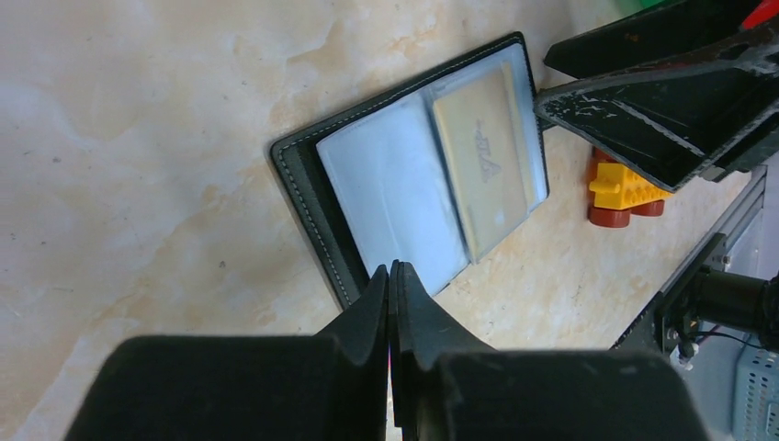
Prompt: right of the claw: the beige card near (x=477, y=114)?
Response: yes

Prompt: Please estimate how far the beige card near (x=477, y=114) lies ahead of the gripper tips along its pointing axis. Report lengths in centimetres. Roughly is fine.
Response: roughly 9 centimetres

